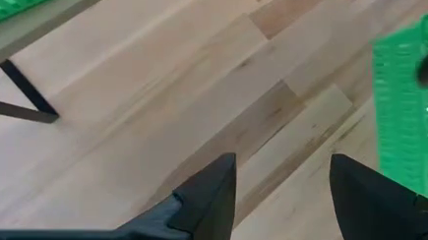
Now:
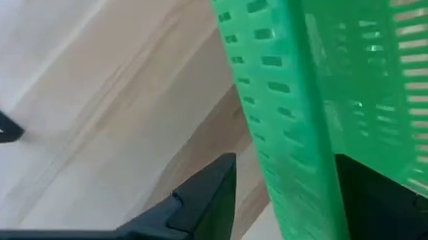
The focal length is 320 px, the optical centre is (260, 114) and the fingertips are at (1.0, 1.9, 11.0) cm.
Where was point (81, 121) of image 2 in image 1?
[114, 116]
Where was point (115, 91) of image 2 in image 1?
[147, 98]
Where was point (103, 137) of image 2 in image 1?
[129, 134]
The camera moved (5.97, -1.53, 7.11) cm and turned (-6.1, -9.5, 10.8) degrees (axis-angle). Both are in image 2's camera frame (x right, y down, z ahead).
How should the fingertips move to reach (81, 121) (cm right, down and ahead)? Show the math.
Same point in image 1: (114, 116)
Lens distortion: small
With the camera's turn undone = (114, 116) rotated by (6.1, 9.5, -10.8) degrees = (173, 104)
Shift in x = 173 - 81 = 92 px
Pixels from centre = 173 - 260 = -87 px
Depth = (focal length * move right - pixels from centre * move ahead) / shift = (320 * 5.97 - (-87) * 7.11) / 92 = (1910.4 - (-618.57)) / 92 = 2528.97 / 92 = 27.5 cm
Right of the camera = (x - centre x) * depth / focal length = (81 - 260) * 27.5 / 320 = -15.4 cm
Down from the camera = (y - centre y) * depth / focal length = (121 - 114) * 27.5 / 320 = 0.6 cm
From the fingertips = (right, down, depth) - fingertips = (-15.4, 0.6, 27.5) - (1.0, 1.9, 11.0) = (-16.4, -1.3, 16.5) cm
Between the fingers? no
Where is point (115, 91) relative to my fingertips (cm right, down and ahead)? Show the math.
Same point in image 1: (147, 98)
Lens distortion: small
With the camera's turn undone = (147, 98) rotated by (6.1, 9.5, -10.8) degrees = (199, 81)
Shift in x = 199 - 115 = 84 px
Pixels from centre = 199 - 260 = -61 px
Depth = (focal length * move right - pixels from centre * move ahead) / shift = (320 * 5.97 - (-61) * 7.11) / 84 = (1910.4 - (-433.71)) / 84 = 2344.11 / 84 = 27.9 cm
Right of the camera = (x - centre x) * depth / focal length = (115 - 260) * 27.9 / 320 = -12.6 cm
Down from the camera = (y - centre y) * depth / focal length = (91 - 114) * 27.9 / 320 = -2.0 cm
From the fingertips = (right, down, depth) - fingertips = (-12.6, -2.0, 27.9) - (1.0, 1.9, 11.0) = (-13.6, -3.9, 16.9) cm
Between the fingers? no
